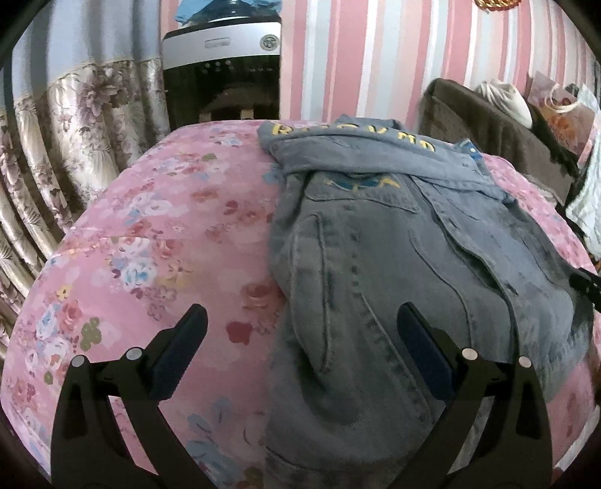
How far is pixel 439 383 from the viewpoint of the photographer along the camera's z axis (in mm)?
61

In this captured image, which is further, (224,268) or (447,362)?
(224,268)

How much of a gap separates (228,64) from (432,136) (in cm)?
86.6

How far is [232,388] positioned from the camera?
0.373 ft

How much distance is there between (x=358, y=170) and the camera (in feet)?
0.842

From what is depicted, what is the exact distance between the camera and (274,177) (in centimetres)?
29.3

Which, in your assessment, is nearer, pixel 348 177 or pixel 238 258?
pixel 238 258

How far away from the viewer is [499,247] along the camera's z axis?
0.633 ft

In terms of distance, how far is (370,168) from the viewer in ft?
0.854

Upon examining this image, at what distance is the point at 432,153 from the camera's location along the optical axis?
324mm

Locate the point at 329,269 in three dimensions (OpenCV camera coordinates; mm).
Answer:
(17, 17, 138)

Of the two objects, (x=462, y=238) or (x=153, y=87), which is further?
(x=153, y=87)

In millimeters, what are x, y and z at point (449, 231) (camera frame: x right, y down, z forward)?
(149, -9, 198)

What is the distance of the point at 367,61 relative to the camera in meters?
0.714

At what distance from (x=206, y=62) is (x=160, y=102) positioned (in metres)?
0.438

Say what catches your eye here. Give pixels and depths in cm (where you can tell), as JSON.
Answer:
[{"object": "light blue denim jacket", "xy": [394, 240], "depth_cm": 17.2}, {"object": "floral curtain", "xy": [75, 150]}, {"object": "pink floral bedspread", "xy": [150, 233], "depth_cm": 20.4}]

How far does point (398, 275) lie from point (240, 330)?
0.111 meters

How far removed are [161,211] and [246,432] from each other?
23.4 cm
